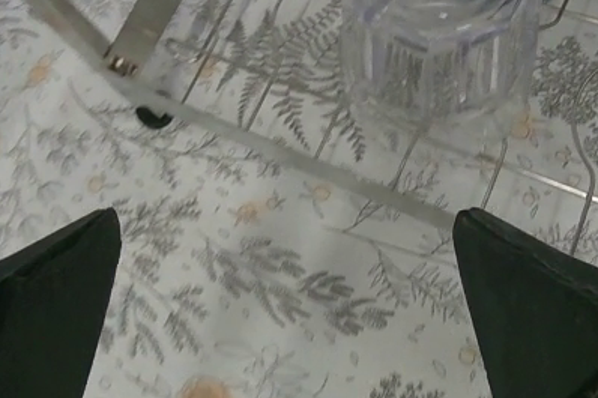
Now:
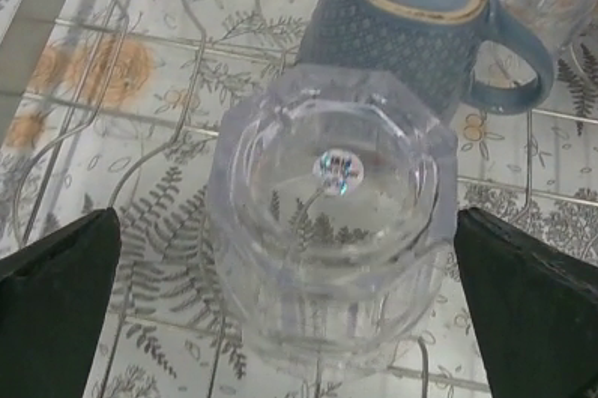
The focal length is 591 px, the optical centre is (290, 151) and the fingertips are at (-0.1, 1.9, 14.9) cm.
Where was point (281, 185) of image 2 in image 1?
out of view
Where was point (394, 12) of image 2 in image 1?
out of view
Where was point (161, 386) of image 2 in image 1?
[297, 155]
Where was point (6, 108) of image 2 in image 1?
out of view
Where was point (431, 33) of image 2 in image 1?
out of view
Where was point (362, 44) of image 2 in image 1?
out of view
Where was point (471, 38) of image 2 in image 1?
out of view
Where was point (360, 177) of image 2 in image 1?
out of view
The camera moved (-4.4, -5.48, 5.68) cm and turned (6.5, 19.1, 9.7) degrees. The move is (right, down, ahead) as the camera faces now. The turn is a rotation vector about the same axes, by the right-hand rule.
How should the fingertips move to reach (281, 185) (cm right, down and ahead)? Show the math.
In image 1: out of view, so can't triangulate
Depth ≈ 14.8 cm
Right of the camera = (x - centre x) · depth / focal length = (281 - 290) · 14.8 / 591 = -0.2 cm
Down from the camera = (y - centre y) · depth / focal length = (185 - 151) · 14.8 / 591 = 0.9 cm
Offset = (right, down, depth) - fingertips = (-0.2, 0.9, 14.8) - (-0.1, 1.9, 14.9) = (-0.1, -1.0, -0.1) cm
Between the fingers? maybe
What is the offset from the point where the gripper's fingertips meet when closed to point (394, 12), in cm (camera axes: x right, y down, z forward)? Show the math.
In image 1: out of view, so can't triangulate
Depth ≈ 17.5 cm
Right of the camera = (x - centre x) · depth / focal length = (394 - 290) · 17.5 / 591 = 3.1 cm
Down from the camera = (y - centre y) · depth / focal length = (12 - 151) · 17.5 / 591 = -4.1 cm
Offset = (right, down, depth) - fingertips = (3.1, -4.1, 17.5) - (-0.1, 1.9, 14.9) = (3.2, -6.0, 2.6) cm
Between the fingers? no
